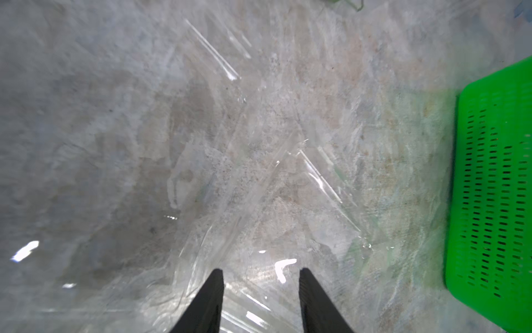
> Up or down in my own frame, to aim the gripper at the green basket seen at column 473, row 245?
down
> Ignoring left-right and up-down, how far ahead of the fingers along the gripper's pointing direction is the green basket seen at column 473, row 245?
0.115 m
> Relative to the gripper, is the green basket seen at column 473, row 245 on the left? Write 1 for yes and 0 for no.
0
